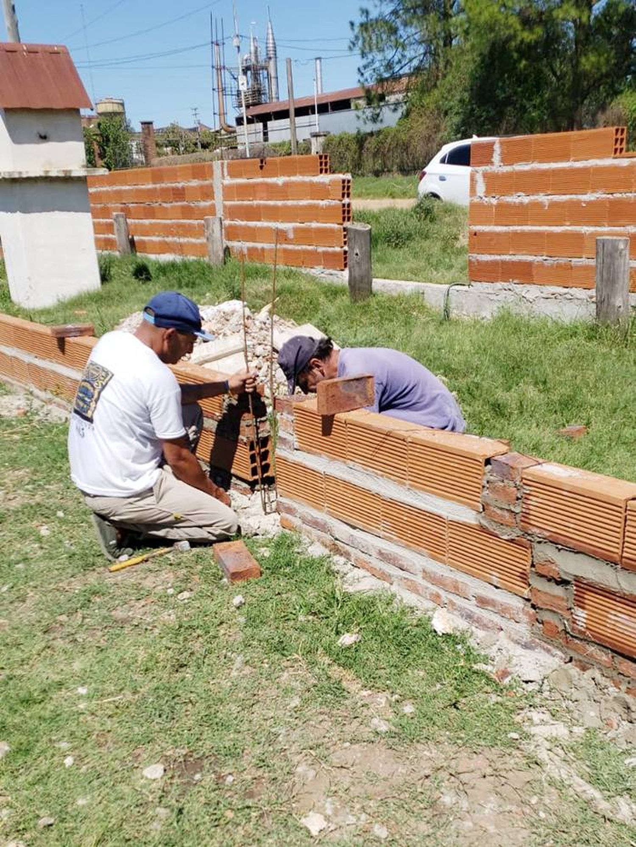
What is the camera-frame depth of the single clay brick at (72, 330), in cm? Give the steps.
Edge pixels: (50, 332), (94, 329)
Physical size across the line of sight ≈ 38.9 cm
Size in the image = sqrt((94 - 50)^2 + (332 - 329)^2) = 44 px
Focal length ≈ 760 px
Depth = focal length * physical size / size in the image = 760 * 38.9 / 44 = 671.9 cm
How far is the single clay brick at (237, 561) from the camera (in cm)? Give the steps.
Edge pixels: (224, 542), (248, 580)
Physical size across the line of sight ≈ 23.6 cm
Size in the image = sqrt((248 - 224)^2 + (580 - 542)^2) = 45 px
Depth = focal length * physical size / size in the image = 760 * 23.6 / 45 = 398.6 cm
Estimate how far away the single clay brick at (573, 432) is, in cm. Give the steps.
Edge pixels: (559, 431), (588, 431)
Physical size across the line of sight ≈ 18.5 cm
Size in the image = 588 - 559 = 29 px
Depth = focal length * physical size / size in the image = 760 * 18.5 / 29 = 484.8 cm
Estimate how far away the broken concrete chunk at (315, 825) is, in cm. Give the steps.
Edge pixels: (307, 814), (322, 831)
Physical size across the line of sight ≈ 7.7 cm
Size in the image = sqrt((322 - 307)^2 + (831 - 814)^2) = 23 px
Depth = focal length * physical size / size in the image = 760 * 7.7 / 23 = 254.4 cm
